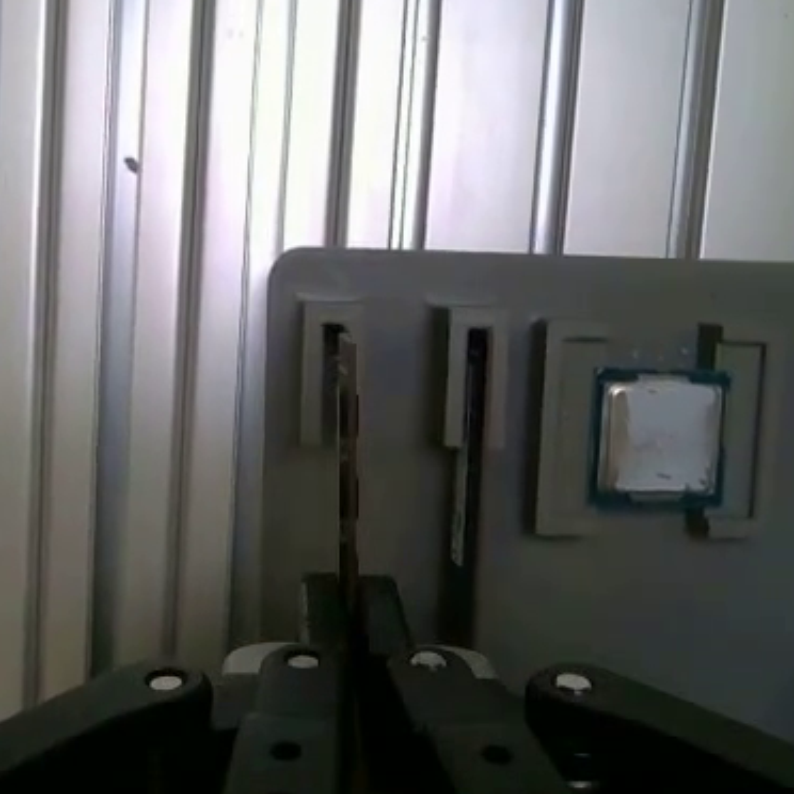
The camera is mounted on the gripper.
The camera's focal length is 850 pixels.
Prompt: Find the true width of the square silver chip. Answer in a sentence.
Response: From the image, the width of the square silver chip is estimated at 1.3 inches.

Prompt: Give me the depth of the square silver chip. Answer in a sentence.
Response: The square silver chip sits 8.6 inches from the camera.

